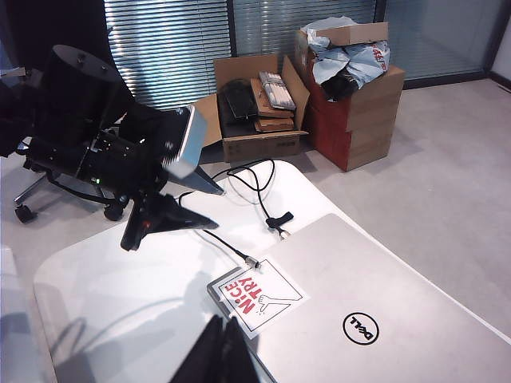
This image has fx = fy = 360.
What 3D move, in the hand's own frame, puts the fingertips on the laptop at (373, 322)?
5.3 in to the right, 10.6 in down, 8.7 in forward
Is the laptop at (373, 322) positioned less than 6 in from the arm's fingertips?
no
